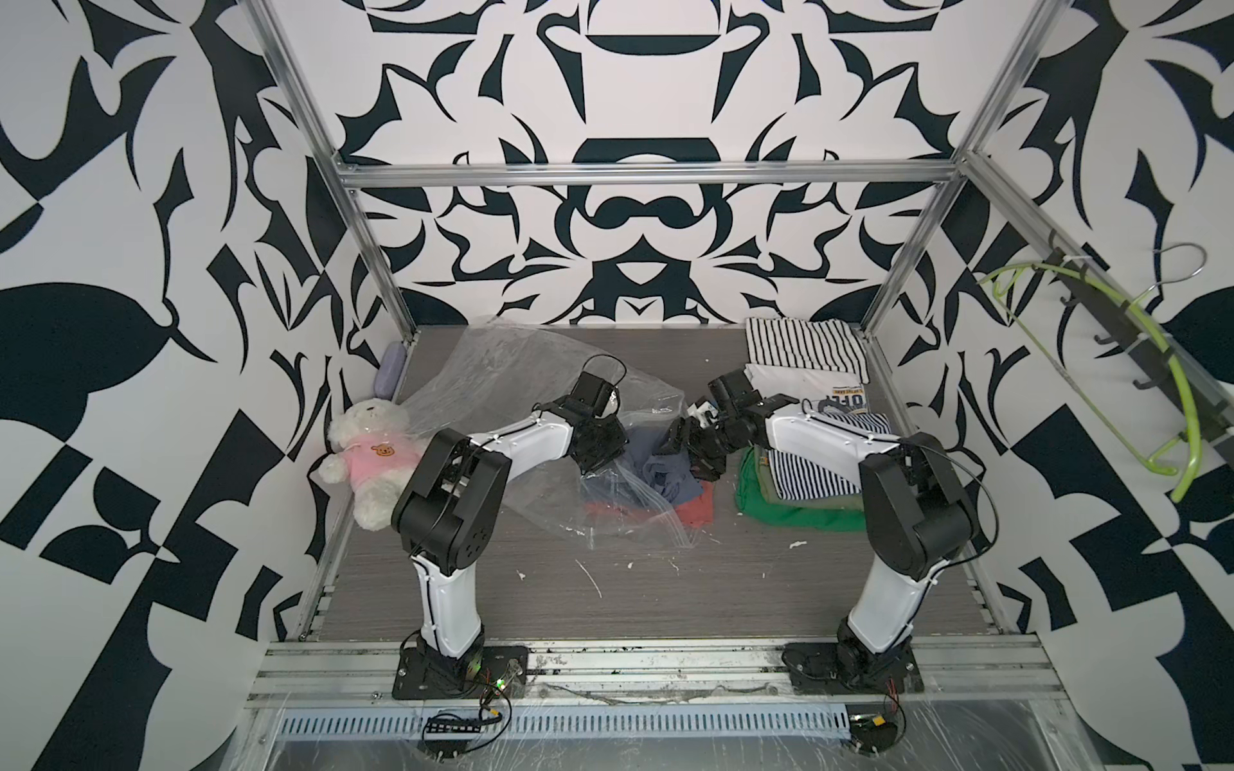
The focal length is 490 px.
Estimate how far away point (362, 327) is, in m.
1.068
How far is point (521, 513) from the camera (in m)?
0.856
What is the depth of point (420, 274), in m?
1.136
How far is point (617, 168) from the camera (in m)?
0.949
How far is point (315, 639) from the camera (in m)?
0.791
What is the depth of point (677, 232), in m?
1.072
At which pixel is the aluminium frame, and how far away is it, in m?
(864, 703), 0.735 m
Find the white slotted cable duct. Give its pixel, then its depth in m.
(517, 721), 0.714 m
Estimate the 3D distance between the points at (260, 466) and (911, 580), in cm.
93.9
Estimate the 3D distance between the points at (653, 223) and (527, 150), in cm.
29.7
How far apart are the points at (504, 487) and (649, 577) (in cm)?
44.0
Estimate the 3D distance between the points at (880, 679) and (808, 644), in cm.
10.6
